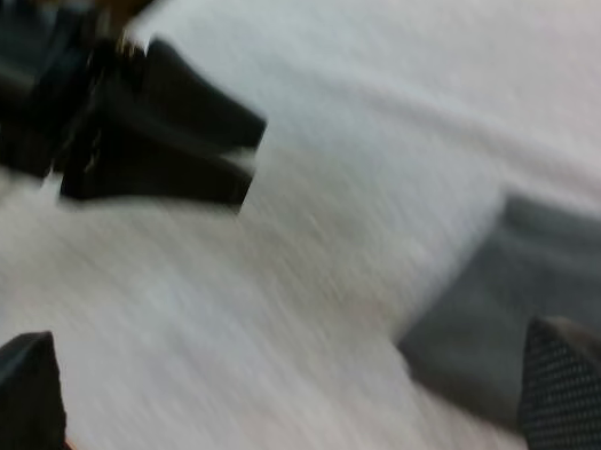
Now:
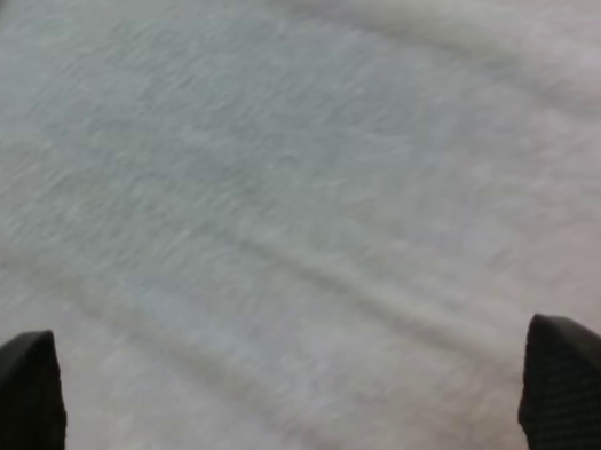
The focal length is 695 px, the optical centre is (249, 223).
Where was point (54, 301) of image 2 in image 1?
[249, 336]
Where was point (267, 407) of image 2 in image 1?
out of view
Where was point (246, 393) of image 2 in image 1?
out of view
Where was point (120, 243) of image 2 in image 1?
[315, 300]
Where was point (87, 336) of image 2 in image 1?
[272, 372]
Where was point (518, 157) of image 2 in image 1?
out of view
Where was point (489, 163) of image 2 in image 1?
out of view
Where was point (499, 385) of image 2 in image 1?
out of view
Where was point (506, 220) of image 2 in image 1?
out of view
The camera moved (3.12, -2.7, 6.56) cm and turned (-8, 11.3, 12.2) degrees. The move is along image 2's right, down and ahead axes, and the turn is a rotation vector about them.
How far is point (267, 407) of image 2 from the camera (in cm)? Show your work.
In image 1: out of view, so can't triangulate
Estimated depth ≈ 37.1 cm
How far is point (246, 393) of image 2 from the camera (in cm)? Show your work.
In image 1: out of view, so can't triangulate
Estimated depth ≈ 37.6 cm
